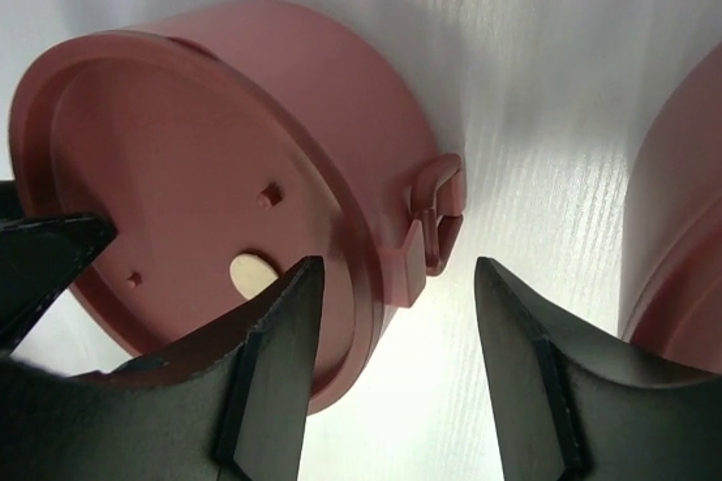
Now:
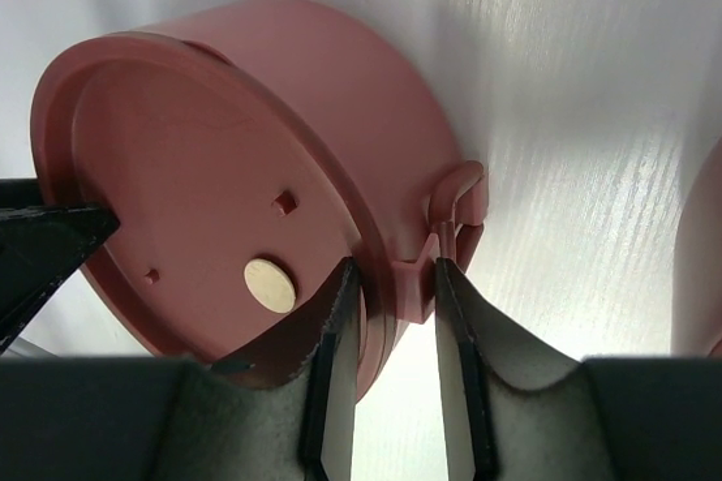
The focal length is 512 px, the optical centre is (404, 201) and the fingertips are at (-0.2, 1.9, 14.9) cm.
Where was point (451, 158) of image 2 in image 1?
[430, 151]
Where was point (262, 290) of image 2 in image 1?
[248, 285]
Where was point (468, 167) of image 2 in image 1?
[446, 159]
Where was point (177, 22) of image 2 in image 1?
[160, 22]
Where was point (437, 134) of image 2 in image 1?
[411, 128]
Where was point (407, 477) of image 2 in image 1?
[387, 474]
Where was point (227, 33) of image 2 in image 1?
[209, 31]
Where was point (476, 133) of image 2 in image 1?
[451, 127]
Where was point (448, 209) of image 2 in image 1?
[430, 198]
